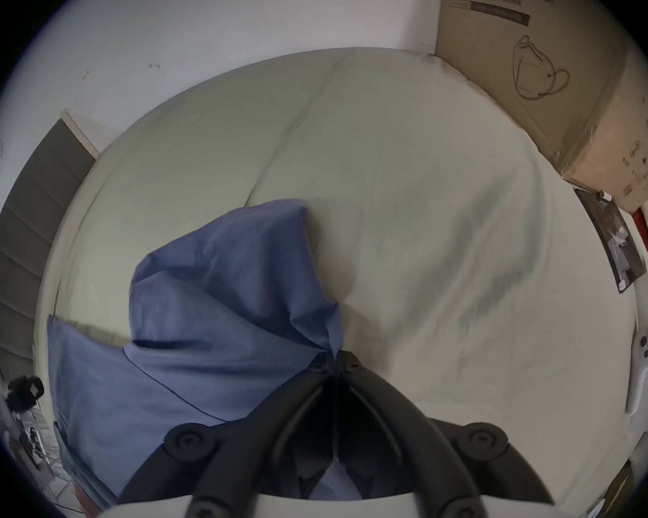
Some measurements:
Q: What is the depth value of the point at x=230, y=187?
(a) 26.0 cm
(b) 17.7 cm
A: (b)
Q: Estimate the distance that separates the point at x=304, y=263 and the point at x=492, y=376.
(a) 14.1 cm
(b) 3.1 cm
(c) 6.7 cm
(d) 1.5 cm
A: (a)
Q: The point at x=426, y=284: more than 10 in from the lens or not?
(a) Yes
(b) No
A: (b)
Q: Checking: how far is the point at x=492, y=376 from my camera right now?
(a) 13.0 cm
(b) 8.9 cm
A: (b)
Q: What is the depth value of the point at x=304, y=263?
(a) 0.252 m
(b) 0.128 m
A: (b)
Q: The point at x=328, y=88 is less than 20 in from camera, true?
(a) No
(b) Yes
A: (b)
